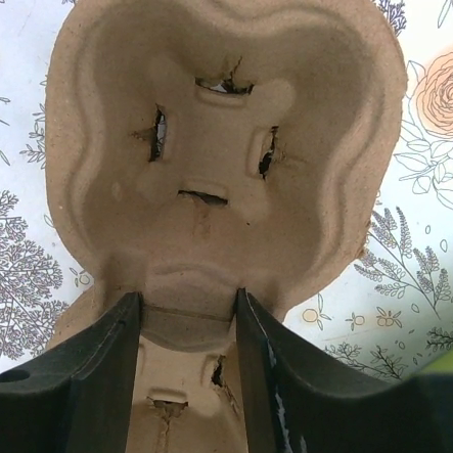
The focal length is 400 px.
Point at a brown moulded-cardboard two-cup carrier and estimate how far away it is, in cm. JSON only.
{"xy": [223, 132], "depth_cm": 16.4}
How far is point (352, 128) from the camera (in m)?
0.120
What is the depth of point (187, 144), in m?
0.166
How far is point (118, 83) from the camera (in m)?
0.133
